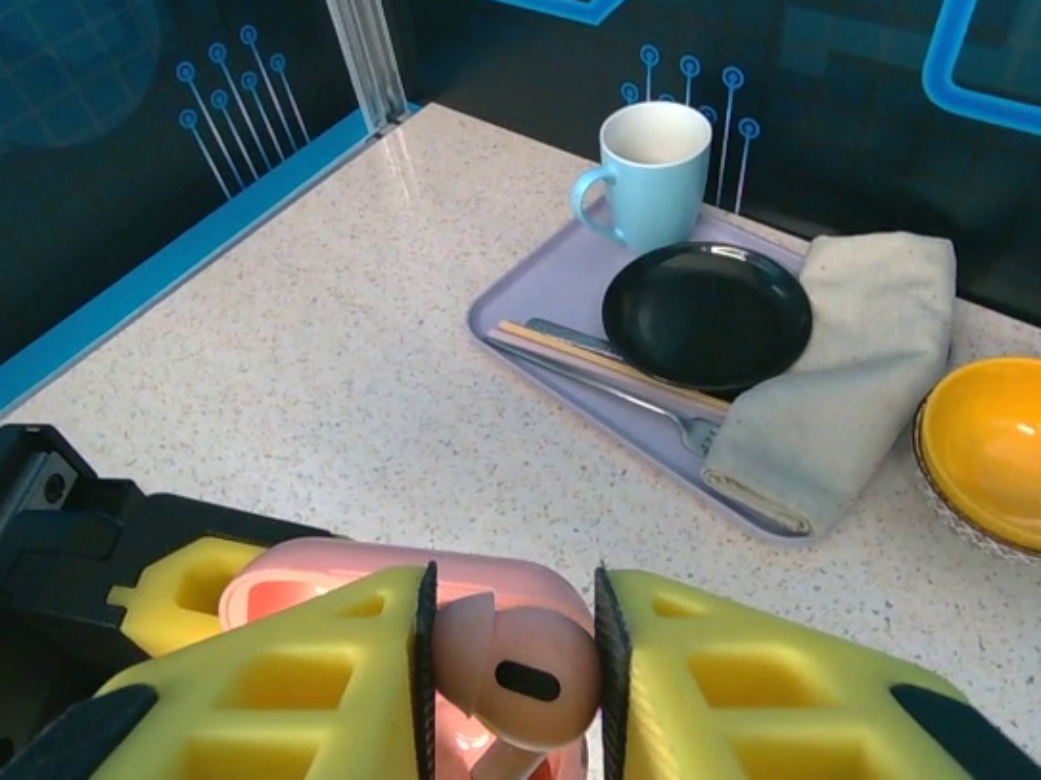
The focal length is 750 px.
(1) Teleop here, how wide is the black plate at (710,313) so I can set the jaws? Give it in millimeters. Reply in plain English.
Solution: Width-wise, the black plate at (710,313) comes in at 148 millimeters.
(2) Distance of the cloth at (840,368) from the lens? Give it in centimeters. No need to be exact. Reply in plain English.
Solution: The distance between the lens and the cloth at (840,368) is 49 centimeters.
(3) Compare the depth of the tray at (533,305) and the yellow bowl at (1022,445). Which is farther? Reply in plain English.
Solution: Comparing the tray at (533,305) with the yellow bowl at (1022,445), the object at greater depth is the tray.
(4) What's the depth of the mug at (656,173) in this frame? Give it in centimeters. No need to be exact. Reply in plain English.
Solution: Relative to the camera, the mug at (656,173) sits at a depth of 55 centimeters.
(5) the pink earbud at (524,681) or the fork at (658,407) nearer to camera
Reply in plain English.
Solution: In the comparison between the pink earbud at (524,681) and the fork at (658,407), the closer to the camera is the pink earbud.
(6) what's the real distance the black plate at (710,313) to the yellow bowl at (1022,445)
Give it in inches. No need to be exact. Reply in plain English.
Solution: The vector from the black plate at (710,313) to the yellow bowl at (1022,445) has a length of 8 inches.
